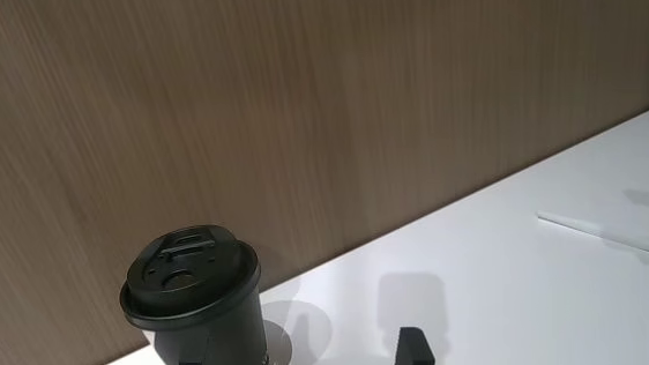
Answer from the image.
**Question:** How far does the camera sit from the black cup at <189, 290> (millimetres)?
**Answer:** 256 millimetres

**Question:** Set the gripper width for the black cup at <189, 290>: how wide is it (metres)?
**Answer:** 0.114 metres

